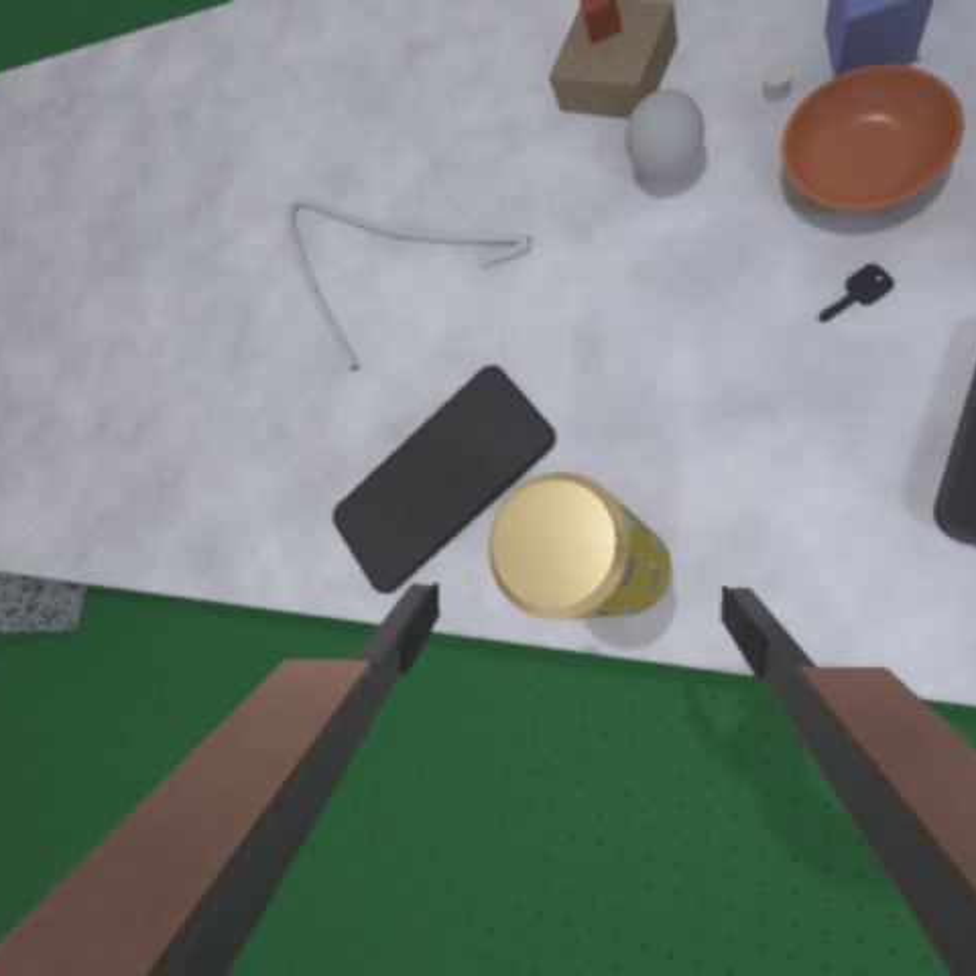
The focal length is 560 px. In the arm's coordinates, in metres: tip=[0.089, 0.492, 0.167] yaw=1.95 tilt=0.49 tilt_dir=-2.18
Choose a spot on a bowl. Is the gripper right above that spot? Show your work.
Bowl: at (873, 137)
Where the gripper would land: (662, 604)
Gap right in the picture: about 0.129 m
Gap up in the picture: about 0.265 m
Picture right, in the arm's axes = (cos(yaw), sin(yaw)) = (cos(1.95), sin(1.95)) = (-0.370, 0.929)
Picture up, in the arm's axes = (-sin(yaw), cos(yaw)) = (-0.929, -0.370)
Move = gap right * picture right + gap up * picture up = 0.129 * (-0.370, 0.929) + 0.265 * (-0.929, -0.370) = (-0.294, 0.022) m
New position = tip + move = (0.089, 0.492) + (-0.294, 0.022) = (-0.205, 0.514) m
Length of the move = sqrt((-0.294)^2 + 0.022^2) = 0.295 m
Lined up (within 0.02 m)? 0.295 >= 0.02, so no
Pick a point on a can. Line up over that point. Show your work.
Can: at (574, 552)
Where the gripper would land: (662, 604)
Gap right in the picture: about -0.012 m
Gap up in the picture: about 0.018 m
Picture right, in the arm's axes = (cos(yaw), sin(yaw)) = (cos(1.95), sin(1.95)) = (-0.370, 0.929)
Picture up, in the arm's axes = (-sin(yaw), cos(yaw)) = (-0.929, -0.370)
Move = gap right * picture right + gap up * picture up = -0.012 * (-0.370, 0.929) + 0.018 * (-0.929, -0.370) = (-0.012, -0.018) m
New position = tip + move = (0.089, 0.492) + (-0.012, -0.018) = (0.077, 0.474) m
Length of the move = sqrt((-0.012)^2 + (-0.018)^2) = 0.022 m
Lined up to begin with (within 0.02 m)? 0.022 >= 0.02, so no
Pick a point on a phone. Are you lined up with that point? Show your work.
Phone: at (442, 478)
Where the gripper would land: (662, 604)
Gap right in the picture: about -0.138 m
Gap up in the picture: about 0.079 m
Picture right, in the arm's axes = (cos(yaw), sin(yaw)) = (cos(1.95), sin(1.95)) = (-0.370, 0.929)
Picture up, in the arm's axes = (-sin(yaw), cos(yaw)) = (-0.929, -0.370)
Move = gap right * picture right + gap up * picture up = -0.138 * (-0.370, 0.929) + 0.079 * (-0.929, -0.370) = (-0.022, -0.157) m
New position = tip + move = (0.089, 0.492) + (-0.022, -0.157) = (0.067, 0.335) m
Length of the move = sqrt((-0.022)^2 + (-0.157)^2) = 0.159 m
Lined up (within 0.02 m)? 0.159 >= 0.02, so no
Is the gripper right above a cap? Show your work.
Cap: at (777, 80)
Where the gripper would land: (662, 604)
Gap right in the picture: about 0.080 m
Gap up in the picture: about 0.312 m
Picture right, in the arm's axes = (cos(yaw), sin(yaw)) = (cos(1.95), sin(1.95)) = (-0.370, 0.929)
Picture up, in the arm's axes = (-sin(yaw), cos(yaw)) = (-0.929, -0.370)
Move = gap right * picture right + gap up * picture up = 0.080 * (-0.370, 0.929) + 0.312 * (-0.929, -0.370) = (-0.319, -0.041) m
New position = tip + move = (0.089, 0.492) + (-0.319, -0.041) = (-0.230, 0.451) m
Length of the move = sqrt((-0.319)^2 + (-0.041)^2) = 0.322 m
Lined up (within 0.02 m)? 0.322 >= 0.02, so no
